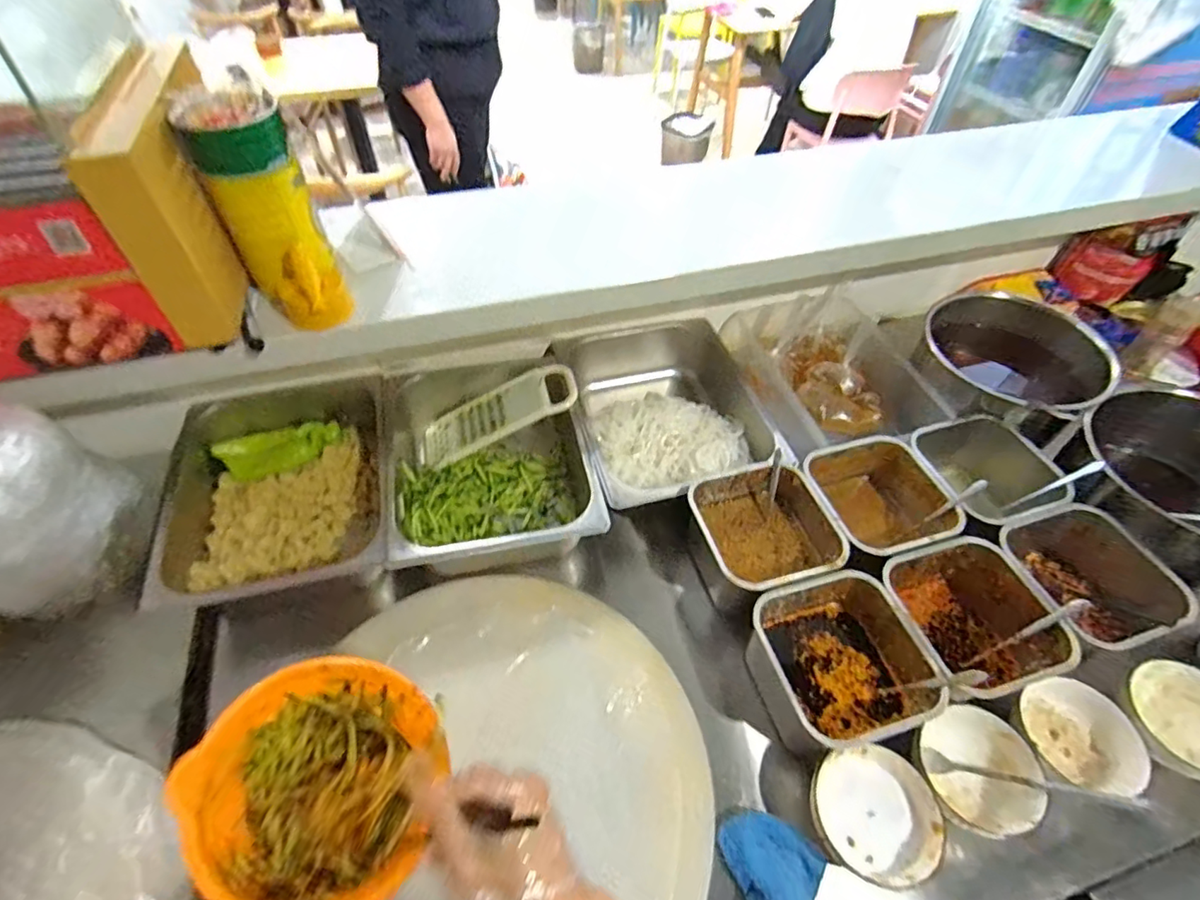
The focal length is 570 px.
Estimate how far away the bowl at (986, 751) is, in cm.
56.9
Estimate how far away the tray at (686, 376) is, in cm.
86.2
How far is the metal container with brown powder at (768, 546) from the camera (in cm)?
71.1
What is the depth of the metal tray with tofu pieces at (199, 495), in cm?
75.6
